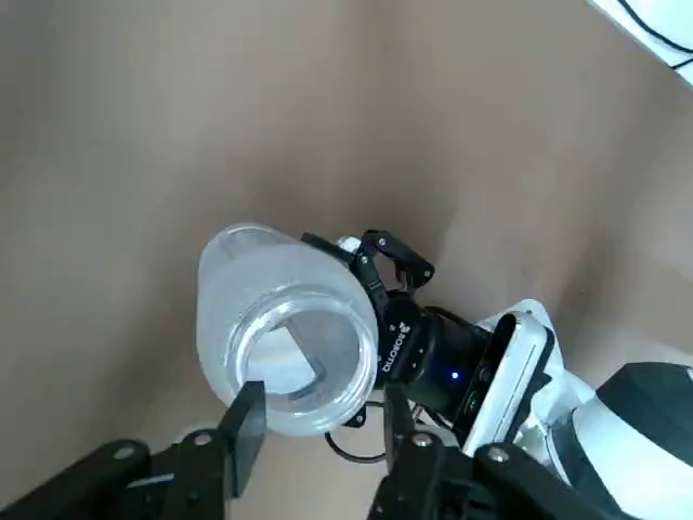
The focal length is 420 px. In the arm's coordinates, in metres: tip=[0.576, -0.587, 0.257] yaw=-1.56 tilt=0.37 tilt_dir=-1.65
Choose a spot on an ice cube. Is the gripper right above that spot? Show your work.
Ice cube: at (284, 361)
Spot straight below the gripper: (304, 369)
Error right in the picture: about -0.009 m
Error up in the picture: about 0.004 m
Picture right, in the arm's axes = (cos(yaw), sin(yaw)) = (cos(-1.56), sin(-1.56)) = (0.011, -1.000)
Picture up, in the arm's axes = (-sin(yaw), cos(yaw)) = (1.000, 0.011)
Move = error right * picture right + error up * picture up = -0.009 * (0.011, -1.000) + 0.004 * (1.000, 0.011) = (0.004, 0.009) m
Target = tip + move = (0.576, -0.587) + (0.004, 0.009) = (0.580, -0.578) m
Length of the move = sqrt(0.004^2 + 0.009^2) = 0.010 m
Lined up (within 0.02 m)? 0.010 < 0.02, so yes
